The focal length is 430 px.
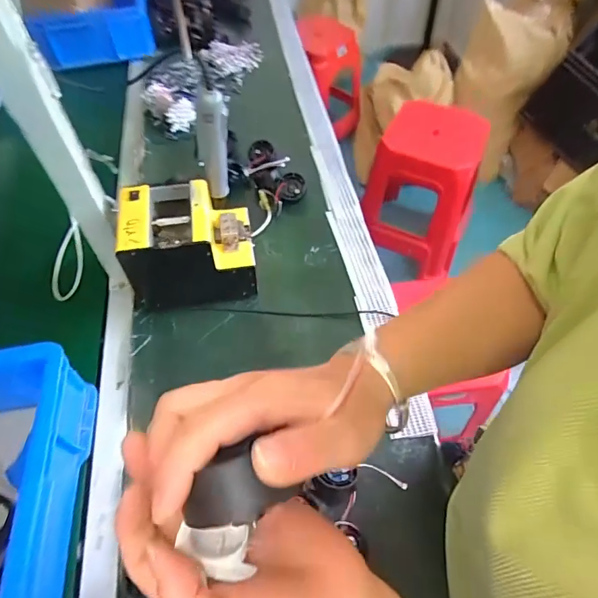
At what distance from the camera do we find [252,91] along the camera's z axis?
3.436 ft

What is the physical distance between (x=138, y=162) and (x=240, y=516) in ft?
2.740

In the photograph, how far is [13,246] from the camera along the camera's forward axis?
89.8 centimetres

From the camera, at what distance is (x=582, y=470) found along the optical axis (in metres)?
0.196

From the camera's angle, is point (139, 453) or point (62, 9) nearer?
point (139, 453)

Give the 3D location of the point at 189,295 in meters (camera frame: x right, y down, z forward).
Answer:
(-0.171, -0.005, 0.675)

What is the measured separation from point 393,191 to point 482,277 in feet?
5.072

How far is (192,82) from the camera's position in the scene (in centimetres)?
97.9

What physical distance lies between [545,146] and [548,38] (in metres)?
0.438

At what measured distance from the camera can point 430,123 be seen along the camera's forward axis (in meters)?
1.354

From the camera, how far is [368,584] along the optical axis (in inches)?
7.97

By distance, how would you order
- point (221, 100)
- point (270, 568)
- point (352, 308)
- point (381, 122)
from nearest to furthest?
point (270, 568) → point (221, 100) → point (352, 308) → point (381, 122)

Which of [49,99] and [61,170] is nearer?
[49,99]

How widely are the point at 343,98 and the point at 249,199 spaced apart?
1.739 metres

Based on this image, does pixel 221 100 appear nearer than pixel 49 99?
No

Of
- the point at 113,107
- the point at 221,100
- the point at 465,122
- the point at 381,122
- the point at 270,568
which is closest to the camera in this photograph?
the point at 270,568

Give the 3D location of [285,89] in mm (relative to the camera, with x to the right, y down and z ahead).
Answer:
(-32, -513, 1060)

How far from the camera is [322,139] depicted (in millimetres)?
937

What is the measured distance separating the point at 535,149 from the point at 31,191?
1767mm

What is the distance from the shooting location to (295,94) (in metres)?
1.056

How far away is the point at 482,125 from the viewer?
139.5 cm

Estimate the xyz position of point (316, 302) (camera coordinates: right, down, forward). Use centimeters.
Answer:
(2.8, 0.6, 68.4)

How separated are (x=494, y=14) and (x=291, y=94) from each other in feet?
3.448
